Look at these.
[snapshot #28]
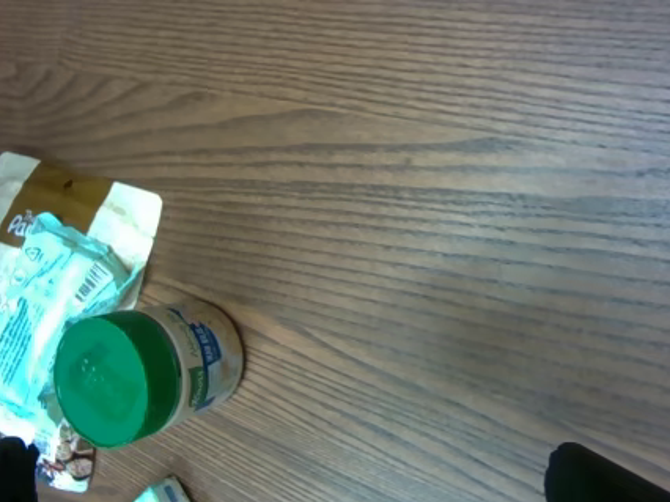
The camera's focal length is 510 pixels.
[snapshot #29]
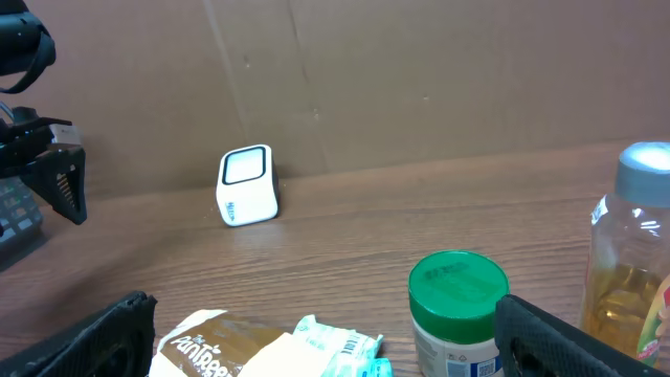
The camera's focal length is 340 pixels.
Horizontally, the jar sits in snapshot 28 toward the left.
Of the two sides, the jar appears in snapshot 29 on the right.
